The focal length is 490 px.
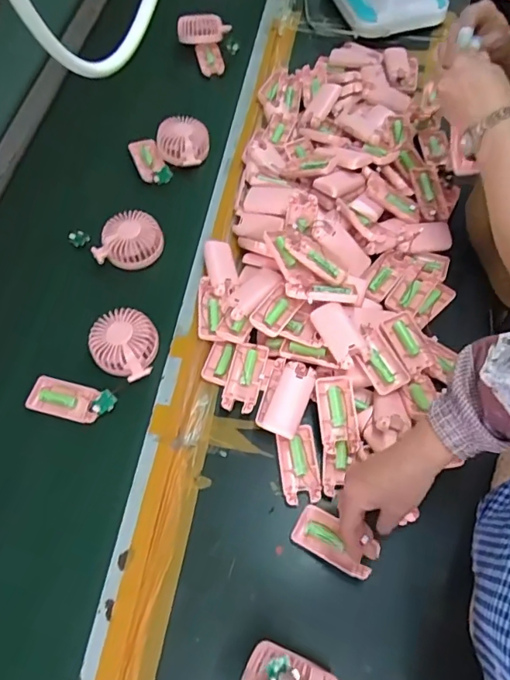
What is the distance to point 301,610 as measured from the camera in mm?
544

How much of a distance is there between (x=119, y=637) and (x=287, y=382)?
0.335m

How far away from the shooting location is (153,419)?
621mm

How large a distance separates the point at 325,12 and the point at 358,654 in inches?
47.45

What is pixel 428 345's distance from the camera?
2.095ft

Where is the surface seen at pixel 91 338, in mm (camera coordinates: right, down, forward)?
(-216, -2, 642)

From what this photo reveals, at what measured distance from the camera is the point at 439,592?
1.719ft

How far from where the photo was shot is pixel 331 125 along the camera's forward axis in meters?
0.857

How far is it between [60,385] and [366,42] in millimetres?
943

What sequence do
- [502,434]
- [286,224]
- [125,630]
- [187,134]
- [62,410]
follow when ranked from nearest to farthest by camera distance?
[502,434], [125,630], [62,410], [286,224], [187,134]

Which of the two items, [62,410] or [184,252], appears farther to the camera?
[184,252]

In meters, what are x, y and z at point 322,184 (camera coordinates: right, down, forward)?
(0.100, -0.232, 0.724)

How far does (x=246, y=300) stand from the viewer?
0.677 m

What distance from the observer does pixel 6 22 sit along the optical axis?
116.2 cm

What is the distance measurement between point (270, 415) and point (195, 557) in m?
0.186

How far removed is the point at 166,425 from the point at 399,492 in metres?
0.307

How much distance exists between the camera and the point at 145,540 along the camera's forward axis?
558 millimetres

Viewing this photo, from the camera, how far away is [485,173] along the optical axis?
53.3cm

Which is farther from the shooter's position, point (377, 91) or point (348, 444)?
point (377, 91)

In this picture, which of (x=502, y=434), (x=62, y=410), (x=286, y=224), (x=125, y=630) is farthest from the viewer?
(x=286, y=224)

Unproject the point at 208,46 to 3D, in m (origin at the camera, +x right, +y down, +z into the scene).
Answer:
(-0.097, -0.611, 1.008)

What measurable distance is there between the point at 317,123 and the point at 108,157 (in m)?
0.374
